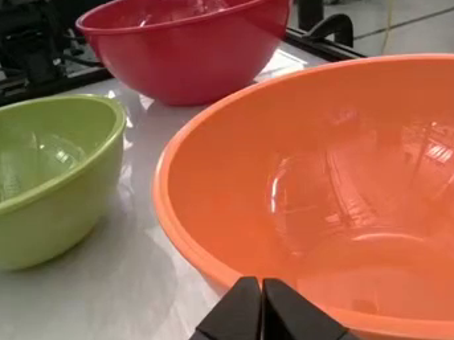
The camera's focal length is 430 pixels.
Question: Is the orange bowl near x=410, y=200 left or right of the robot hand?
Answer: right

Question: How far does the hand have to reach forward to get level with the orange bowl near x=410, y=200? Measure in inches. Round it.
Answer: approximately 5 inches

